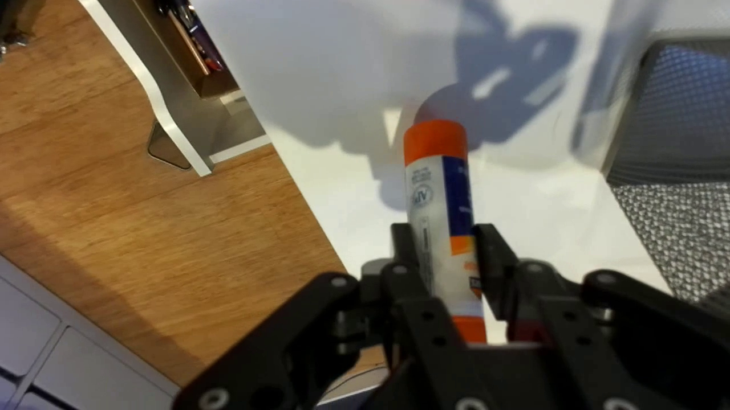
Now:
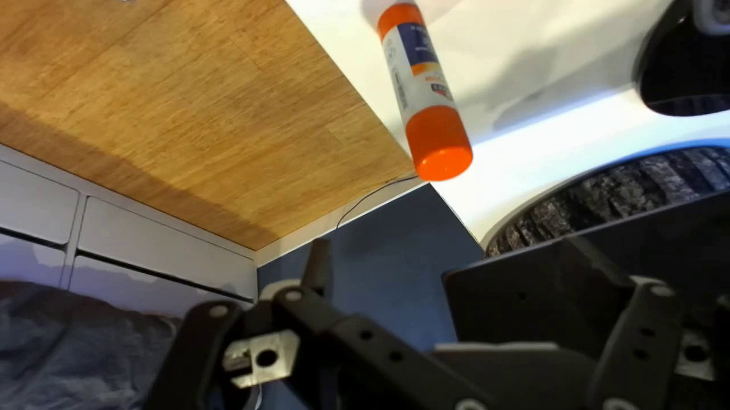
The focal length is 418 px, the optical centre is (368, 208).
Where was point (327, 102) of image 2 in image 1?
hidden
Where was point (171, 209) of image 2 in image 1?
[146, 354]
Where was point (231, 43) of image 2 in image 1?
[259, 213]
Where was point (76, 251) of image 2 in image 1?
[29, 387]
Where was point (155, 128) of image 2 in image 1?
[162, 273]
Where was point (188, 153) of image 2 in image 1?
[185, 301]
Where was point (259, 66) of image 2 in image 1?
[279, 236]
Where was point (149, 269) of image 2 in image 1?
out of view
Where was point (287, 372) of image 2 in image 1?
on the gripper
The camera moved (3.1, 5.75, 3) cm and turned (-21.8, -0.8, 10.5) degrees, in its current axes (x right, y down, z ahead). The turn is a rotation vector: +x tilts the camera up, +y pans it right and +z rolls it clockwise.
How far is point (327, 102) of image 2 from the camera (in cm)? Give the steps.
In image 1: hidden, so can't triangulate
Estimated depth ≈ 127.6 cm
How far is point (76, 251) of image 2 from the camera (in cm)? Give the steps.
In image 1: (29, 387)
Lens distortion: small
Without the rotation = (29, 387) rotated by (21.8, 0.8, -10.5) degrees = (93, 268)
Disparity in x = 93 − 76 = 17 px
Pixels from centre = 93 − 368 = -275 px
Depth = (focal length × move right − pixels from centre × move ahead) / disparity = (418 × 3.1 − (-275) × 3) / 17 = (1295.8 − (-825)) / 17 = 2120.8 / 17 = 124.8 cm
